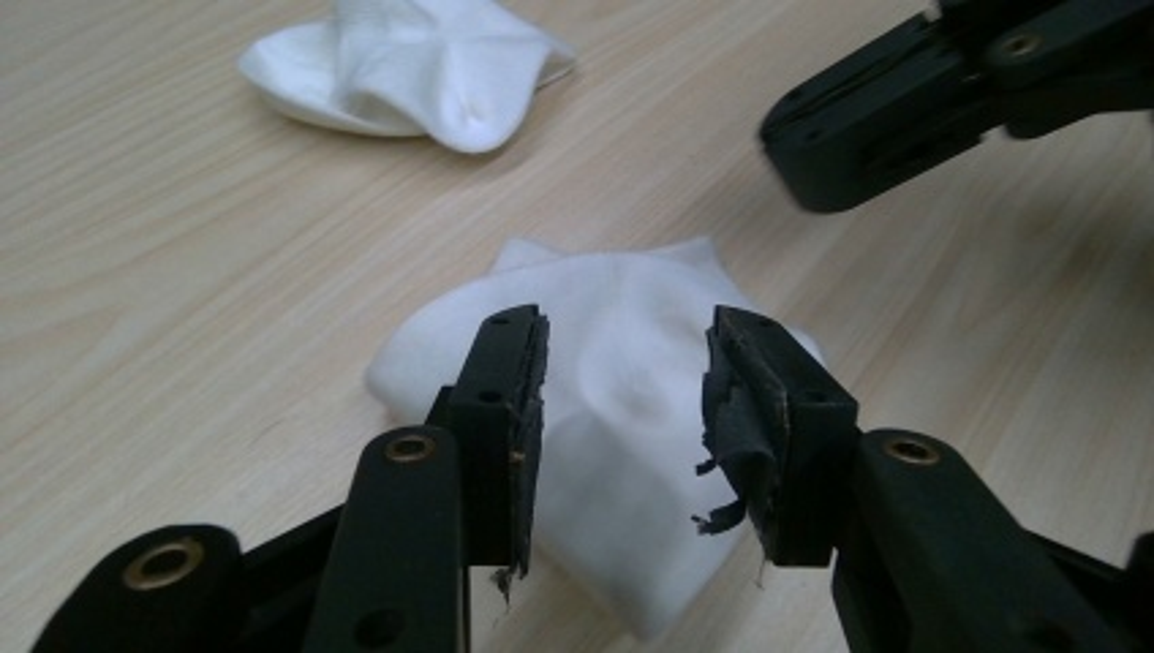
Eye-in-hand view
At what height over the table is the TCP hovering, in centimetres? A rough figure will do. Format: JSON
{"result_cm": 4}
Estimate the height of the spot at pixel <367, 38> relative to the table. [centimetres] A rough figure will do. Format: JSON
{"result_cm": 2}
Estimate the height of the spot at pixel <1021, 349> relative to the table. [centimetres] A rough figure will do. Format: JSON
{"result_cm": 0}
